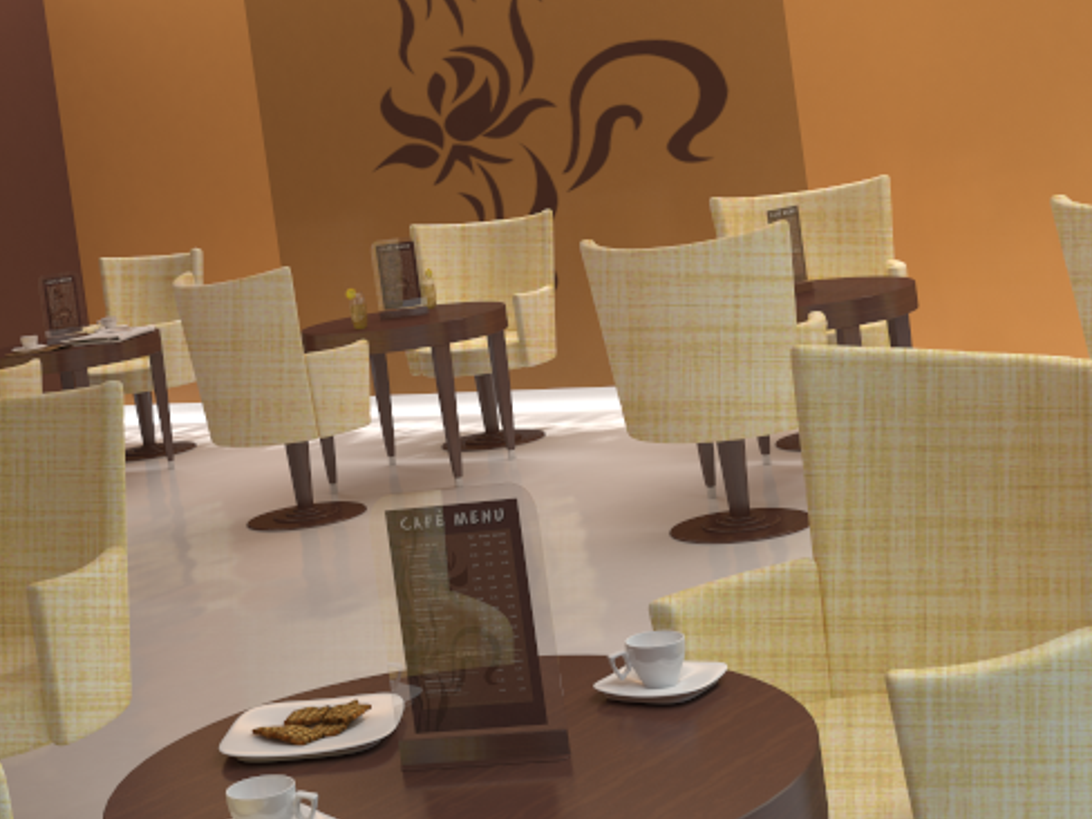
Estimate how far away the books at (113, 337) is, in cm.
934.2
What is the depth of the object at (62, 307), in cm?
953.7
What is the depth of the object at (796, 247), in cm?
721.1
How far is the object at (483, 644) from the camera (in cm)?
241.2
